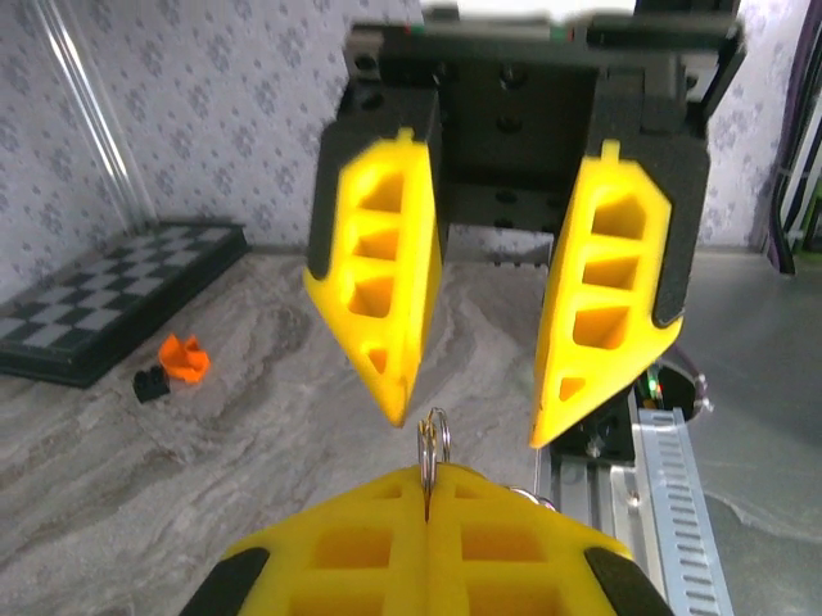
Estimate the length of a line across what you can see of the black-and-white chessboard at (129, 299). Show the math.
Real size ≈ 35.9 cm
Opposite edges: (10, 373), (241, 231)
Size in the image = √((241 − 10)² + (373 − 231)²) = 271 px
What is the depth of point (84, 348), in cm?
57.4
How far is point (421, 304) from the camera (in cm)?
12.1
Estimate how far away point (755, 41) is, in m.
0.58
